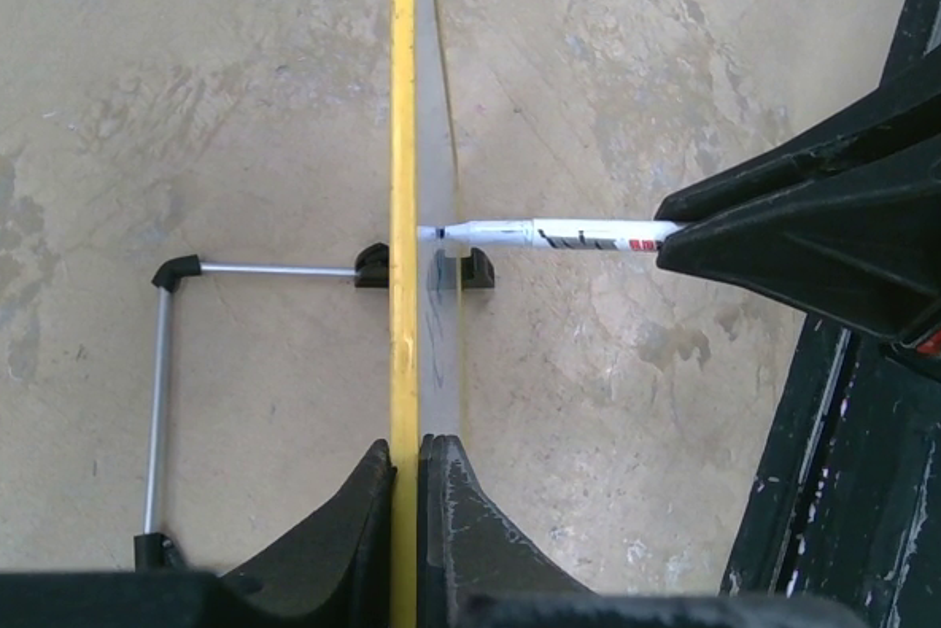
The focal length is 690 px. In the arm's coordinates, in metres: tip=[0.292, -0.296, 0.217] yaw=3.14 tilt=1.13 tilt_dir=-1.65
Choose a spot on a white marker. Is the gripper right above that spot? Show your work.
White marker: pixel (533, 234)
Spot straight below the gripper: (368, 496)
Error right in the image ≈ 0.042 m
Error up in the image ≈ 0.076 m
Image right, in the arm's axes = (cos(yaw), sin(yaw)) = (cos(3.14), sin(3.14)) = (-1.000, 0.002)
Image up, in the arm's axes = (-sin(yaw), cos(yaw)) = (-0.002, -1.000)
Move = error right * image right + error up * image up = 0.042 * (-1.000, 0.002) + 0.076 * (-0.002, -1.000) = (-0.042, -0.076) m
Goal = tip + move = (0.292, -0.296) + (-0.042, -0.076) = (0.250, -0.372) m
Length of the move = sqrt((-0.042)^2 + (-0.076)^2) = 0.087 m
Lined up (within 0.02 m)? 0.087 >= 0.02, so no
